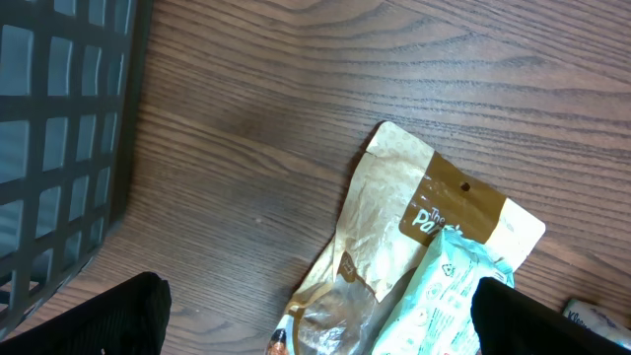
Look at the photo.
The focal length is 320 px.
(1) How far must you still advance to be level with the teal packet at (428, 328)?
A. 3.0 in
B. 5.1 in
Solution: A
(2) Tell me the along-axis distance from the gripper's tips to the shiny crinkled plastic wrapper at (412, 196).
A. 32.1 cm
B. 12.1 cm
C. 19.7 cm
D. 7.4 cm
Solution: B
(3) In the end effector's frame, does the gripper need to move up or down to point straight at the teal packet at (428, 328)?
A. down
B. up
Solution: A
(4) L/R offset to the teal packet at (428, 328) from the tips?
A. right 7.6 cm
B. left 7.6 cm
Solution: A
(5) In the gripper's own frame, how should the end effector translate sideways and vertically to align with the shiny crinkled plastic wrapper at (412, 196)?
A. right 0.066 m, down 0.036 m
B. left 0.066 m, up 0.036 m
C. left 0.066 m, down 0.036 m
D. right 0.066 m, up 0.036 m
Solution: A
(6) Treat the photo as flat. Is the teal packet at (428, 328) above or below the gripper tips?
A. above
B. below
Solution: B
